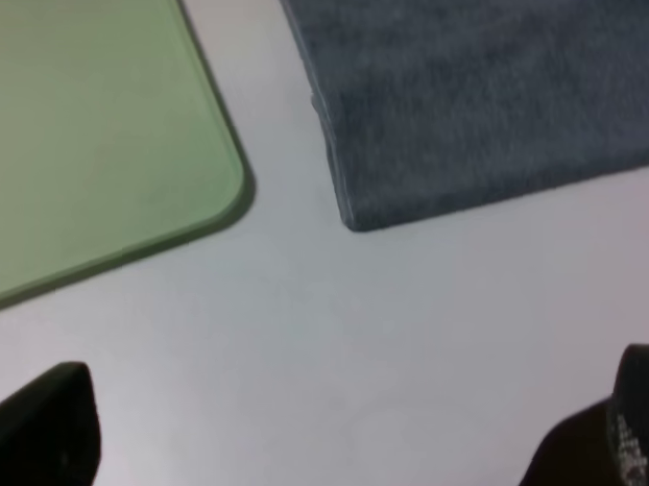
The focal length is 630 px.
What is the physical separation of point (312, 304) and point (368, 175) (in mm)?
93

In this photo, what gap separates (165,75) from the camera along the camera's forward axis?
1.501ft

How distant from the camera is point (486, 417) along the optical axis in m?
0.351

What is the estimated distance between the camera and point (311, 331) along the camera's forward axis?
375 mm

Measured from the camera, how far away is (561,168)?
16.31 inches

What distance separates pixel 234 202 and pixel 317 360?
11.7 cm

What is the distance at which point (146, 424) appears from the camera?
35.5 centimetres

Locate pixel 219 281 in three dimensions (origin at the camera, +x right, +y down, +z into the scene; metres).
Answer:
(-0.064, 0.023, 0.390)

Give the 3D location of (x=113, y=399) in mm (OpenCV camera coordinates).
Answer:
(-119, 89, 361)

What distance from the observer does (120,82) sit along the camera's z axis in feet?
1.495

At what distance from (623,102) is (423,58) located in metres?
0.139

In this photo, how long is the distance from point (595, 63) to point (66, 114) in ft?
1.219

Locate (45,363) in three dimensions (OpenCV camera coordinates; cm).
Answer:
(-16.2, 7.0, 37.1)

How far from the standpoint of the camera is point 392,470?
341 mm

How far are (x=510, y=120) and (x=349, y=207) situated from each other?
5.07 inches

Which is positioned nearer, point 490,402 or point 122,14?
point 490,402

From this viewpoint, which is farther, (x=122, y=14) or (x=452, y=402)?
(x=122, y=14)

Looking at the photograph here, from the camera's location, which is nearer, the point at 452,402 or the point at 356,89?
the point at 452,402

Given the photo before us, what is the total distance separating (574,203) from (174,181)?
25.8cm

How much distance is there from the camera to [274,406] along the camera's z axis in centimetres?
35.7

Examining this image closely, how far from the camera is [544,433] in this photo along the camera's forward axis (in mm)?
347
